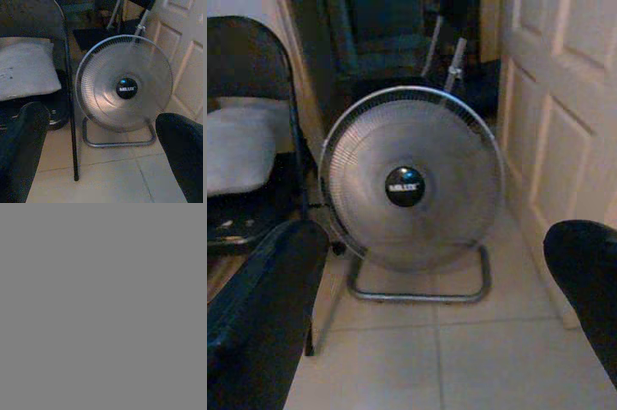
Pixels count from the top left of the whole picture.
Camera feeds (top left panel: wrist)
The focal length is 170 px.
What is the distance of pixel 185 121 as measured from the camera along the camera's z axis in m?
0.085

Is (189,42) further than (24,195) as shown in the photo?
Yes

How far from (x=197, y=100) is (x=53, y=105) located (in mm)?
664

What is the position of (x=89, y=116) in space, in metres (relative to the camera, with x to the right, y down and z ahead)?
(-0.054, 0.067, 0.793)

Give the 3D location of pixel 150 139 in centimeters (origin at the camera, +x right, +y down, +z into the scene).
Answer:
(26.2, 20.3, 94.7)

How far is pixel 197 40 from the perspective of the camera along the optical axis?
0.807 metres

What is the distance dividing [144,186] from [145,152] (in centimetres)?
16.6

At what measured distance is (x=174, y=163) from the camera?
0.089 meters

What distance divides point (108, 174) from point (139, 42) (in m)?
0.599

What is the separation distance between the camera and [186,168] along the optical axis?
80 millimetres

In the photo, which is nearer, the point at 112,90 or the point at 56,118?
the point at 56,118

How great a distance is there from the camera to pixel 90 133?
0.949 metres

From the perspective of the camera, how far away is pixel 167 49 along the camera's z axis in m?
1.008

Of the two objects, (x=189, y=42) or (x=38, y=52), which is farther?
(x=189, y=42)

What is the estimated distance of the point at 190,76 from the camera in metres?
0.873

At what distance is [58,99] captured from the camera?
2.134ft

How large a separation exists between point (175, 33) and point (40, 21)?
2.225 ft

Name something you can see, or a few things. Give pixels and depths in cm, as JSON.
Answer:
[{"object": "pillow", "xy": [20, 70], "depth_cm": 61.5}, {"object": "fan", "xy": [123, 82], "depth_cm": 73.2}]
